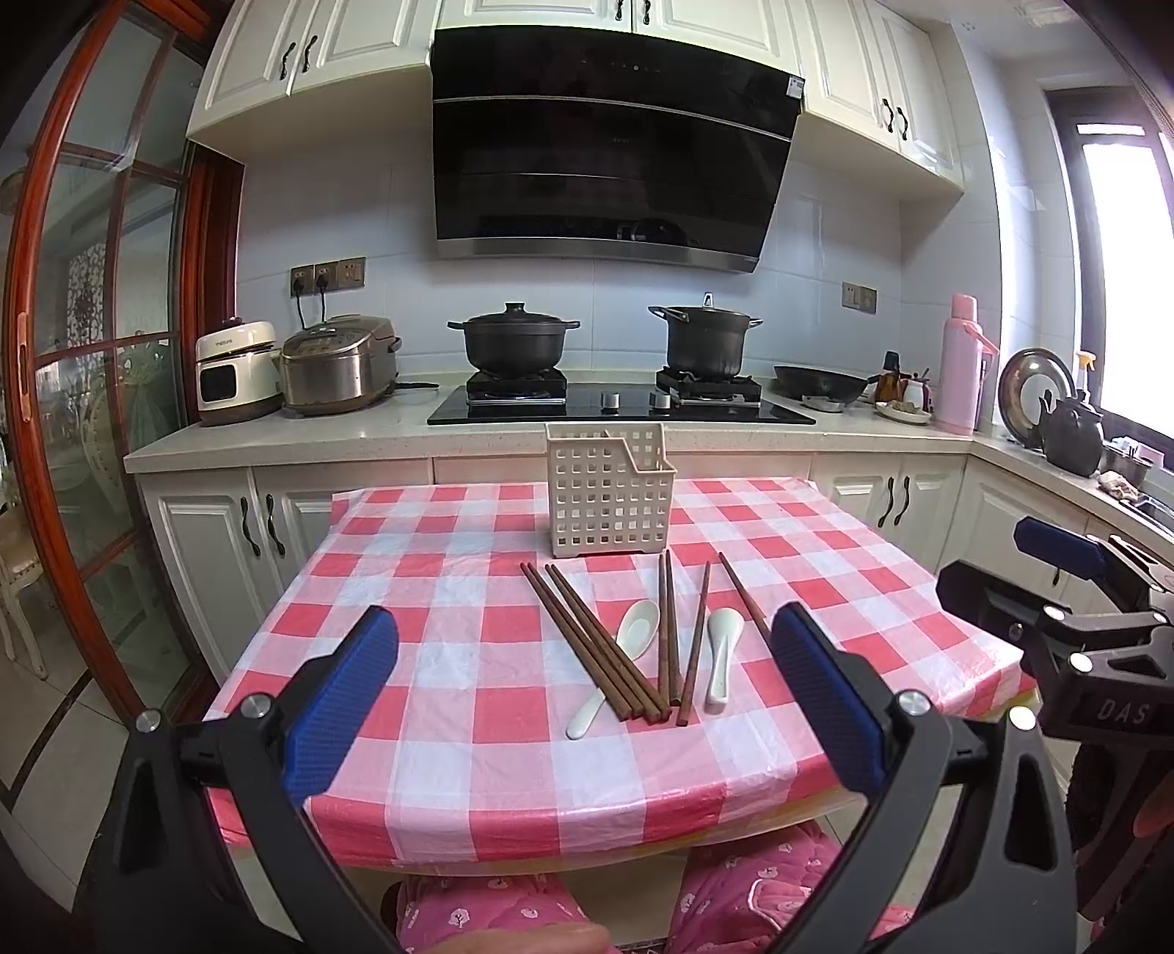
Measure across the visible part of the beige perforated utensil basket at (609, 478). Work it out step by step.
Actual span ≈ 14.4 cm
Edge pixels: (548, 491), (672, 487)
Span in the image = √((672 − 548)² + (491 − 487)²) = 124 px
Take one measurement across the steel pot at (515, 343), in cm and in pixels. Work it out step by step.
Actual span ≈ 25.8 cm
Edge pixels: (466, 356), (575, 320)
Span in the image = √((575 − 466)² + (356 − 320)²) = 115 px
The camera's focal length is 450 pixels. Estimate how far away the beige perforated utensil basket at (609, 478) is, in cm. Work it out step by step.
Distance from the camera = focal length × actual span / span in the image = 450 × 14.4 / 124 = 52.3 cm
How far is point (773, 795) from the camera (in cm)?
25.0
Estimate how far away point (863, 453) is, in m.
0.873
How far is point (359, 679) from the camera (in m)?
0.091
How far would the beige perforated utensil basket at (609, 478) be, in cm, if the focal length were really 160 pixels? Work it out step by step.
Distance from the camera = focal length × actual span / span in the image = 160 × 14.4 / 124 = 18.6 cm
